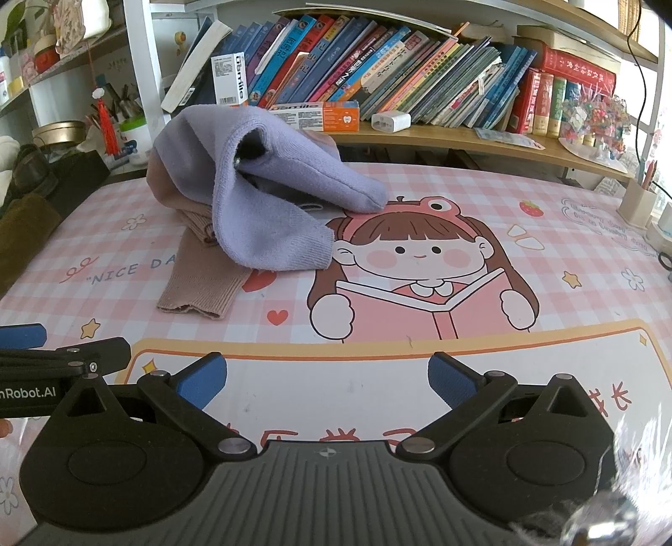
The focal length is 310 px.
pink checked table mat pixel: [525, 202]
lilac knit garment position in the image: [261, 202]
